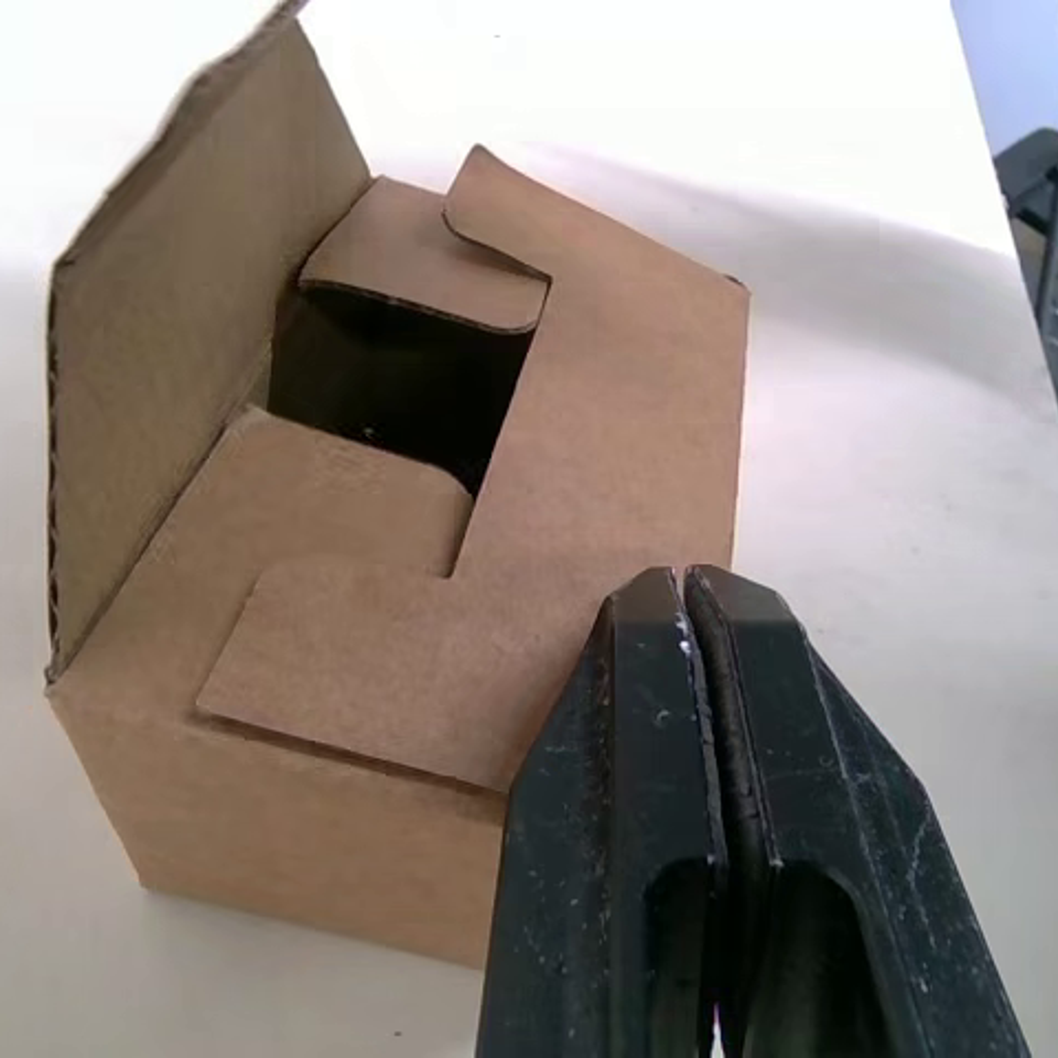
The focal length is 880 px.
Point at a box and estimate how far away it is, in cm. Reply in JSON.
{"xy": [408, 538], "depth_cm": 10.1}
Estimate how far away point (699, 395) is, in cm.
12.7
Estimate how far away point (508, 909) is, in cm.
5.8
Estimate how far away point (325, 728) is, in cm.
8.3
